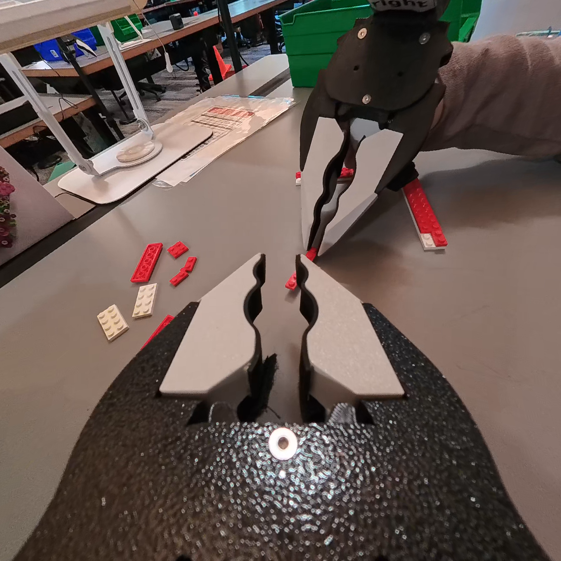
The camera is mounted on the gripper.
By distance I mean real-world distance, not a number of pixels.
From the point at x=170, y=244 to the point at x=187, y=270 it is 0.052m.
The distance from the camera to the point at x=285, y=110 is 0.419m.
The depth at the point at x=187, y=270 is 0.222m.
